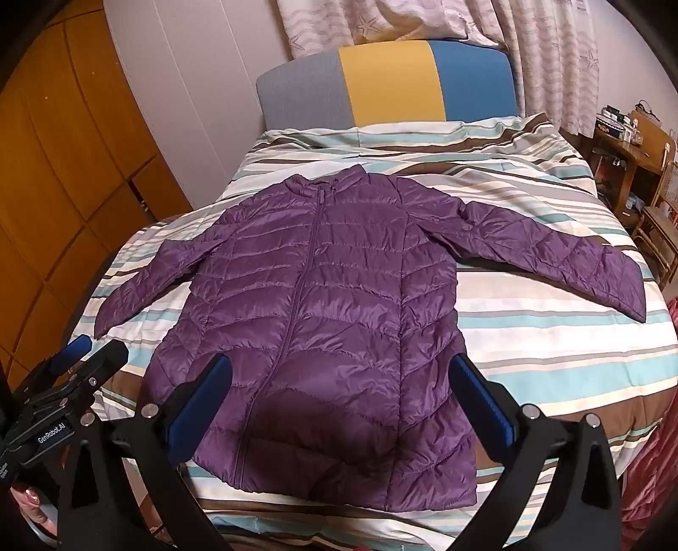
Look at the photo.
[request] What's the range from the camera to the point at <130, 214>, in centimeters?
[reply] 114.2 centimeters.
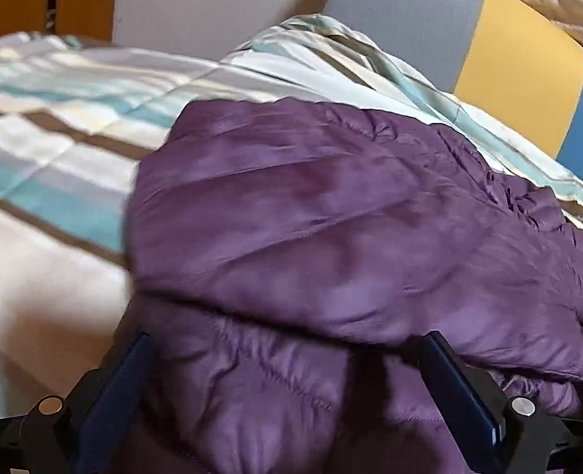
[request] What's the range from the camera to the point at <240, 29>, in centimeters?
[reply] 109.2 centimeters.
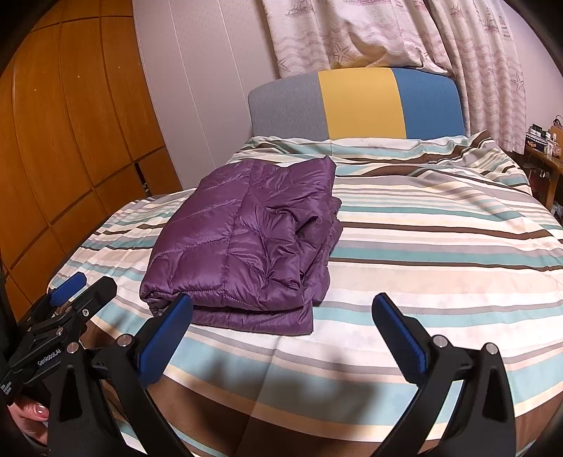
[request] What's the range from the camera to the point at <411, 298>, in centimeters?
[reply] 21.1 centimeters.
